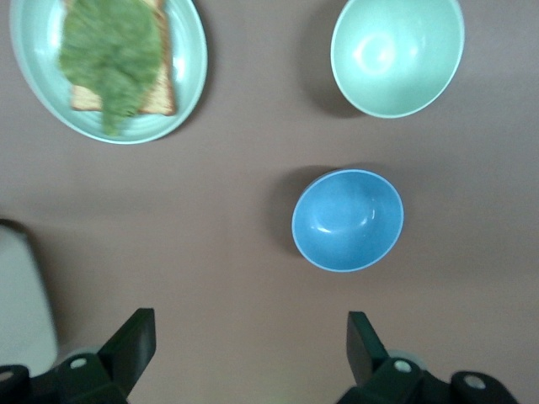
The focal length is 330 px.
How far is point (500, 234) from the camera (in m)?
0.467
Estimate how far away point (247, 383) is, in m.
0.550
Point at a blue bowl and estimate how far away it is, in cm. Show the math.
Position in the image: (349, 214)
Edges: (292, 220), (402, 220)
Size in pixels = 402 - 292 = 110 px
True size ≈ 13.4 cm
Distance from the camera = focal length * true size / size in pixels = 330 * 13.4 / 110 = 40.2 cm
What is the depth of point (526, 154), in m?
0.428
